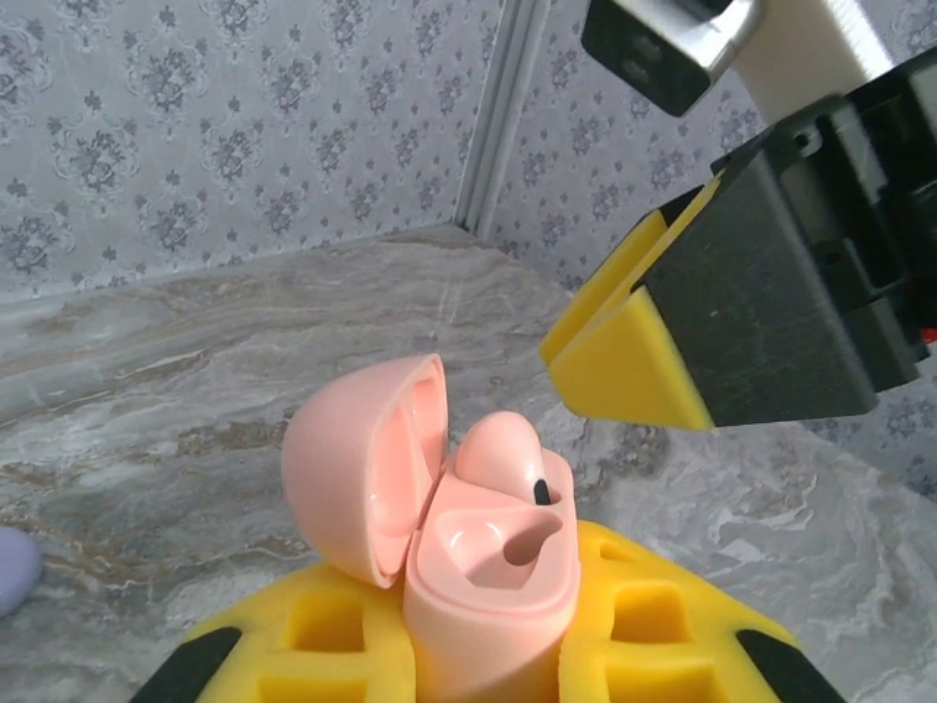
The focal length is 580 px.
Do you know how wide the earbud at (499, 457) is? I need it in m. 0.012 meters
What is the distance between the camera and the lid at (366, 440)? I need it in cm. 6.6 centimeters
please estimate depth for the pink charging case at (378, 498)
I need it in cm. 7.0 centimeters
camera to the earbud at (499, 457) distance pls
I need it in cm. 8.3 centimeters
